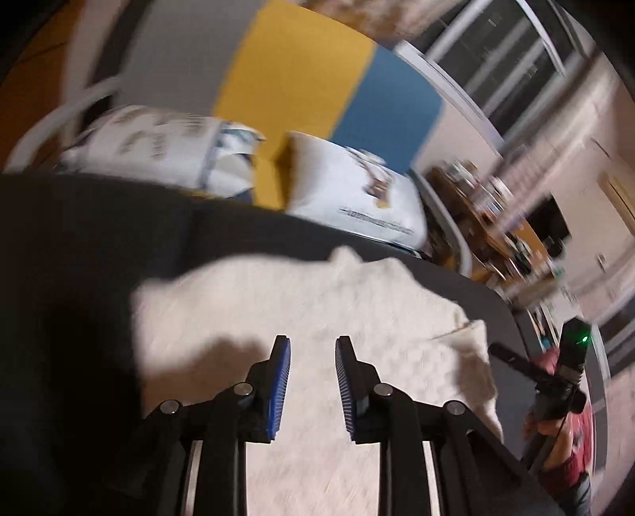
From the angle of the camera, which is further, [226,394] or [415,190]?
[415,190]

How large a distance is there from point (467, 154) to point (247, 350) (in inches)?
60.06

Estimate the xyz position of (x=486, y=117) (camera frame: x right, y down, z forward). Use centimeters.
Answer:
(103.4, -94.6, 93.0)

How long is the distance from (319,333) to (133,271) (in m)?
0.180

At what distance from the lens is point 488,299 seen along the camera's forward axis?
21.24 inches

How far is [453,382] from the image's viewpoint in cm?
25.8

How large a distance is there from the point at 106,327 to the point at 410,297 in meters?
0.343

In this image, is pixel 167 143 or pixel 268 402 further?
pixel 167 143

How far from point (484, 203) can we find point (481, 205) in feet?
0.079

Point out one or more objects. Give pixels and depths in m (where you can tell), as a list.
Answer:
- cream knitted sweater [301, 301]: 0.223 m
- window [512, 59]

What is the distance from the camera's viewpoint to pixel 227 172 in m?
0.469

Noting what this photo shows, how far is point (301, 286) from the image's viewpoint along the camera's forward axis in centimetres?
23.1

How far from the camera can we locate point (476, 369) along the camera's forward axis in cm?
28.3

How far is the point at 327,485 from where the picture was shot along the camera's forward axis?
134 millimetres

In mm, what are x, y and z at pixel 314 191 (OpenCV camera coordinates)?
(6, -220, 604)

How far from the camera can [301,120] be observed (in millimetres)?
649

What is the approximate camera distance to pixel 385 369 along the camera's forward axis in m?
0.224

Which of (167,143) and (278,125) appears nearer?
(167,143)
